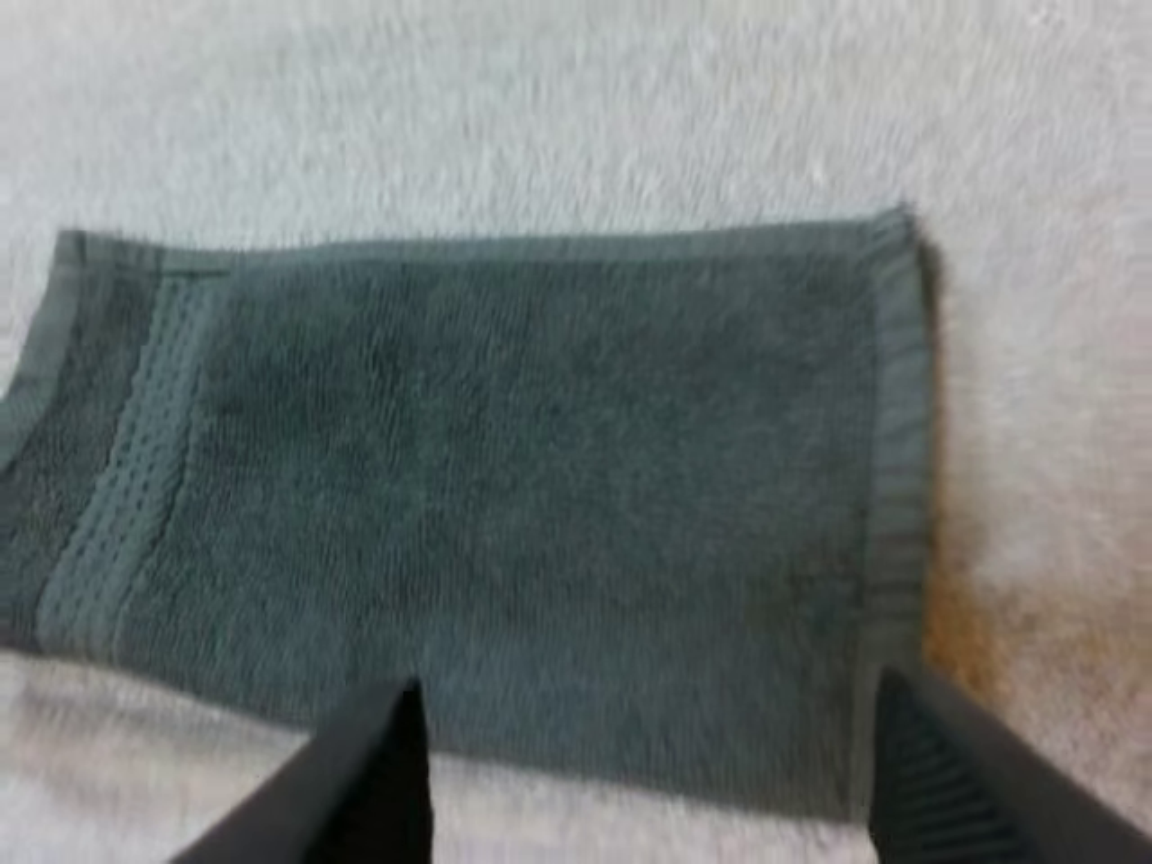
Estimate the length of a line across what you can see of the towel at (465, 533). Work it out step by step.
Physical size ≈ 14.7 cm
Edges: (465, 242), (465, 753)
Size in the image = 753 − 242 = 511 px
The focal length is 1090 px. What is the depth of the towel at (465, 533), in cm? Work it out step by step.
Distance = focal length × physical size ÷ size in the image = 1090 × 14.7 ÷ 511 = 31.4 cm
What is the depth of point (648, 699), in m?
0.289
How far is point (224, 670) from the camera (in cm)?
33.3
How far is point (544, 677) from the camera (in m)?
0.299
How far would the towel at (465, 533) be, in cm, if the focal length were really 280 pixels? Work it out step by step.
Distance = focal length × physical size ÷ size in the image = 280 × 14.7 ÷ 511 = 8.1 cm
